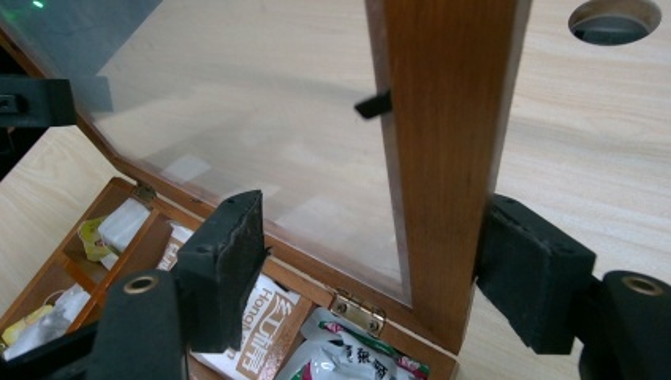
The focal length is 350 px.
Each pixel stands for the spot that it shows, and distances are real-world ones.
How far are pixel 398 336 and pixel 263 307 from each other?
0.074 meters

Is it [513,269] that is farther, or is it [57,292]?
[57,292]

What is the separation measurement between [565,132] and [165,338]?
0.234 meters

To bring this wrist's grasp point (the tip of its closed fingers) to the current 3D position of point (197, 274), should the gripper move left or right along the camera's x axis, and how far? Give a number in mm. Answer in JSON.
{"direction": "left", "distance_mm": 36}

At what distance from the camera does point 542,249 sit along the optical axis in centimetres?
6.8

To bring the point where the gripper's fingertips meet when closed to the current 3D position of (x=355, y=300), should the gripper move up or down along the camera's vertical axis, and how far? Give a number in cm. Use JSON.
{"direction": "down", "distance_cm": 4.2}

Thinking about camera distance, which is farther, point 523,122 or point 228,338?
point 523,122

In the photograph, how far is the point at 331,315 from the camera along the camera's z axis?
15.4 cm

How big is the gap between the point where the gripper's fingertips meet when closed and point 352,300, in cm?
5.8

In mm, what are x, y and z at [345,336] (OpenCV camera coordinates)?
(5, 64, 148)

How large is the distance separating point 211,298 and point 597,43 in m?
0.282

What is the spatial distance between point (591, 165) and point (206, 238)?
0.211 metres

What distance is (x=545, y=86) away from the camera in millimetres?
225

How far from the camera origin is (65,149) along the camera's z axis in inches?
15.76

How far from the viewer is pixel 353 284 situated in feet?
0.511

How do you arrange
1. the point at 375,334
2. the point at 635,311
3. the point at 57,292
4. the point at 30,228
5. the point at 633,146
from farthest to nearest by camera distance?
1. the point at 30,228
2. the point at 57,292
3. the point at 633,146
4. the point at 375,334
5. the point at 635,311

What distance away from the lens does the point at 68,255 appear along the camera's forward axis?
234 mm

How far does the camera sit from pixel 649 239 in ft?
0.550

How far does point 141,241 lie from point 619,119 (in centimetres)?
29.7

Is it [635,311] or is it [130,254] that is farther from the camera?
[130,254]

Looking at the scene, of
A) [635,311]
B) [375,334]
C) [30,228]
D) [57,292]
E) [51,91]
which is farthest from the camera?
[30,228]

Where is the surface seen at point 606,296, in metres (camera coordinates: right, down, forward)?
(0.049, 0.019, 0.061)

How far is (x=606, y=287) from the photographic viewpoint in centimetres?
6.2

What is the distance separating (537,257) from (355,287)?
0.096m

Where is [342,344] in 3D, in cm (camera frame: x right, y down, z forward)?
(0.3, 6.7, 14.8)

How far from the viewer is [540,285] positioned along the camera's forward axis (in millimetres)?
68

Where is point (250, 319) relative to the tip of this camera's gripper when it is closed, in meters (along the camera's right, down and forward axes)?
(-0.052, 0.060, 0.063)
